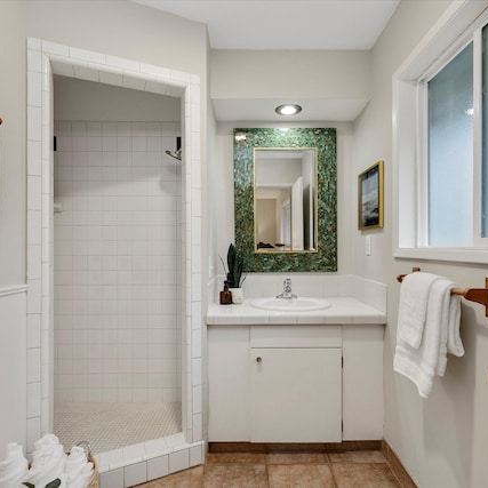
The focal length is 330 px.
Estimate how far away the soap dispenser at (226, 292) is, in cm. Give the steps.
Endpoints: (225, 280), (225, 305)
Real size: about 16.2 cm
Size in the image = 305 - 280 = 25 px
Distance from the camera = focal length * real size / size in the image = 330 * 16.2 / 25 = 213.8 cm
